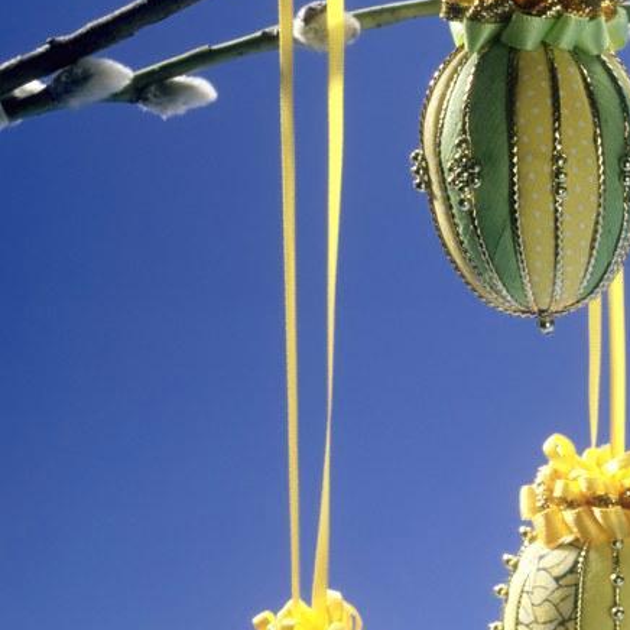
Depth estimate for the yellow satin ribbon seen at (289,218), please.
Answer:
Maybe 70.4 centimeters.
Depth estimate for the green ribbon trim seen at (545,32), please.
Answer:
Maybe 71.4 centimeters.
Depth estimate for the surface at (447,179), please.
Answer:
Maybe 72.3 centimeters.
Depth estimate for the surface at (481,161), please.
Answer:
Maybe 71.5 centimeters.
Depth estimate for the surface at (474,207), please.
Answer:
Maybe 71.7 centimeters.
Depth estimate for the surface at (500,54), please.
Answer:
Maybe 71.9 centimeters.
